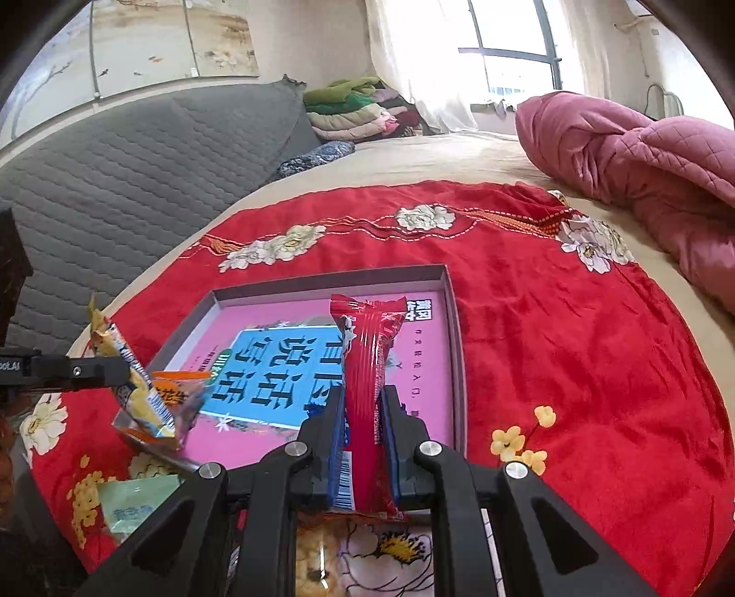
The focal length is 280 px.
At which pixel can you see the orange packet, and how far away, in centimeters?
(179, 391), 19.8 centimeters

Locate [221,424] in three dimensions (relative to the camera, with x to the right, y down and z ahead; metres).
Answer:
(-0.118, 0.085, 0.202)

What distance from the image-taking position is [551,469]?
0.126 m

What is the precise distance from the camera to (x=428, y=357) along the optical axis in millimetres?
217

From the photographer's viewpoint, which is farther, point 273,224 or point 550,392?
point 273,224

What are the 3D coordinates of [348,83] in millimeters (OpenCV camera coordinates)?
(-101, -1558, 1356)

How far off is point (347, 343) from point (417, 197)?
1.483 ft

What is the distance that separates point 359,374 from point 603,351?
0.698 feet

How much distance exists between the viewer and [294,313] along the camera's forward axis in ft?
0.998

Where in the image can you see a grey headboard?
[115,175]

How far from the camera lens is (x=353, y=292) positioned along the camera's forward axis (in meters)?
0.303

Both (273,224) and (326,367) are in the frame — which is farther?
(273,224)

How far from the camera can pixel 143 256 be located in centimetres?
59.9

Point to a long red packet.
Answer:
(368, 358)

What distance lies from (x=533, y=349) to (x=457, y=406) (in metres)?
0.082

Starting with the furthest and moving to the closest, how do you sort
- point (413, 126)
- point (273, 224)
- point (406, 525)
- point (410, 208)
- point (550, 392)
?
1. point (413, 126)
2. point (273, 224)
3. point (410, 208)
4. point (550, 392)
5. point (406, 525)

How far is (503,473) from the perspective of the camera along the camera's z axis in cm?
6.3

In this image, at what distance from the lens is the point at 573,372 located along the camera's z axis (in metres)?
0.168

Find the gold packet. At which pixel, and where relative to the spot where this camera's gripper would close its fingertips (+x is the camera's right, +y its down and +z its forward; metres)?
(133, 391), offset (-0.146, 0.007, 0.000)

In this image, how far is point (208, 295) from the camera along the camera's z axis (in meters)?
0.332

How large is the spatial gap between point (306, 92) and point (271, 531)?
2.098m
